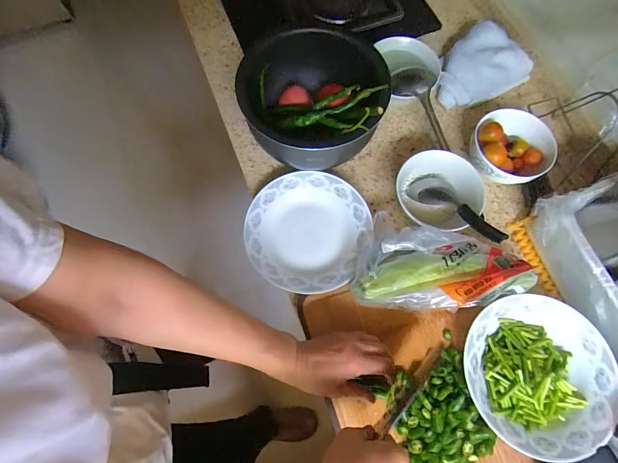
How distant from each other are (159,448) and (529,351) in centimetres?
47.3

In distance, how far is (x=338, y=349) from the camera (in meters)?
0.401

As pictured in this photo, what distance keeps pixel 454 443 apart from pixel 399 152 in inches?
17.56

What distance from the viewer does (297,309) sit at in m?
0.501

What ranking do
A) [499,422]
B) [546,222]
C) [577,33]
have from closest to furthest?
[499,422] → [546,222] → [577,33]

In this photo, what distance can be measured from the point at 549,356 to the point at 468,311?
11.2cm

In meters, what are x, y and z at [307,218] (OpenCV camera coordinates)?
(-0.002, -0.022, 0.534)

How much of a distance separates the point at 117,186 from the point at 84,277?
0.890 m

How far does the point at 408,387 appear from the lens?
0.442 meters

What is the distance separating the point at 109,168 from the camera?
1046mm

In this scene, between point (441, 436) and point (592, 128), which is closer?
point (441, 436)

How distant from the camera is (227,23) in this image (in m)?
0.683

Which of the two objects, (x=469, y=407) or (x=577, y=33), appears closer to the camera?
(x=469, y=407)

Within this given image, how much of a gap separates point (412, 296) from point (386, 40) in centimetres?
43.6

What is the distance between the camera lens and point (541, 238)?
497mm

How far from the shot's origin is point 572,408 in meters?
0.428

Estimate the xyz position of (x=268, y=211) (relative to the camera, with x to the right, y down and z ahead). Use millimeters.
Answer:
(-65, -31, 525)

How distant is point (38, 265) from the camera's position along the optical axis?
226 mm

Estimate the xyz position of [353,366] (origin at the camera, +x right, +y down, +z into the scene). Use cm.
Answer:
(5.3, 16.0, 38.8)

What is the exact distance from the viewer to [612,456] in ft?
1.378

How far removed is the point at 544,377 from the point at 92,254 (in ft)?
1.723

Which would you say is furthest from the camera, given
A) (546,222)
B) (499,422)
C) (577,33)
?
(577,33)

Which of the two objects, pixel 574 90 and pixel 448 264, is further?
pixel 574 90
